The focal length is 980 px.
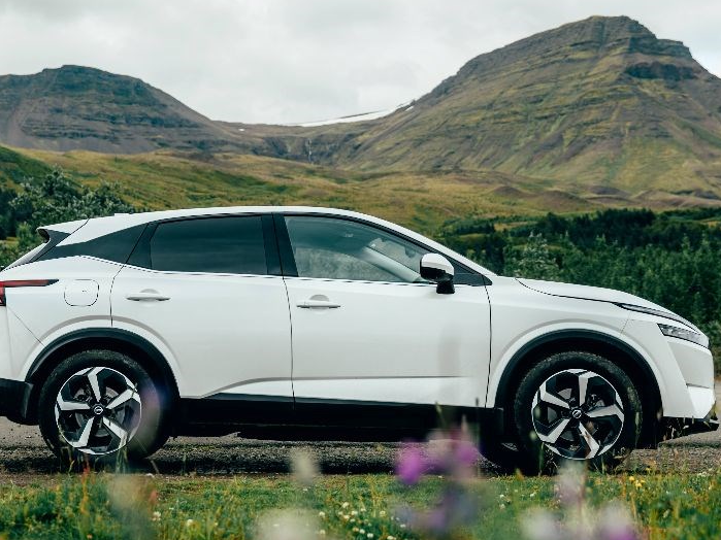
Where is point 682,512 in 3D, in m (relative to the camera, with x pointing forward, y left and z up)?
(4.44, -1.42, -1.08)

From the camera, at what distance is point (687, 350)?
6529mm

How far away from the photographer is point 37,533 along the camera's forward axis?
174 inches

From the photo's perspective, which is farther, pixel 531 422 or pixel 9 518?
pixel 531 422

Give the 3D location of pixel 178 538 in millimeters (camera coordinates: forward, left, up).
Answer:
(4226, 780, -1153)

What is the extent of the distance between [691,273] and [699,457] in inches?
2804

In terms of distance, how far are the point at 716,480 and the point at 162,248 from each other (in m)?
3.69

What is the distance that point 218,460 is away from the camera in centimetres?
719

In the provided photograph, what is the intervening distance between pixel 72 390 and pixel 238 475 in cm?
122

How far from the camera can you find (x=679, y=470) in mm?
6574

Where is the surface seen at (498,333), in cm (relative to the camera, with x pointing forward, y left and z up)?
(631, -88, -40)

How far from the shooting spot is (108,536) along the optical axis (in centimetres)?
418

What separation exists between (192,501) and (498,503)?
1.60 m

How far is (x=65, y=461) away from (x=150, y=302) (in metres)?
1.20

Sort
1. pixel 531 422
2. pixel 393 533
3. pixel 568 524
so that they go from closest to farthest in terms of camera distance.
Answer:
1. pixel 568 524
2. pixel 393 533
3. pixel 531 422

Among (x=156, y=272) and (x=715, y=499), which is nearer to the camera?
(x=715, y=499)

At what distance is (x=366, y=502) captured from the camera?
5112 millimetres

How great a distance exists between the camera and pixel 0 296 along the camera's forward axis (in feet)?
21.0

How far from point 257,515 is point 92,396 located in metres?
2.03

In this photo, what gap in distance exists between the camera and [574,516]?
3.73 metres

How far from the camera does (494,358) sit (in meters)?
6.31

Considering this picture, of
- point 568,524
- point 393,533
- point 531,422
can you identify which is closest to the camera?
point 568,524
